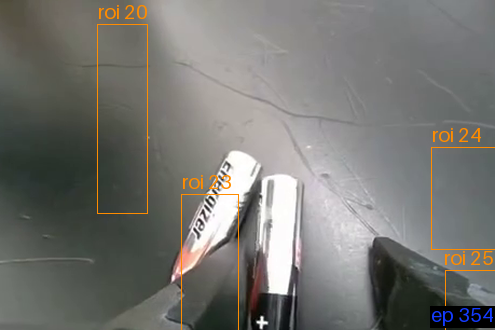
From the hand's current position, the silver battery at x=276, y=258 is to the left.
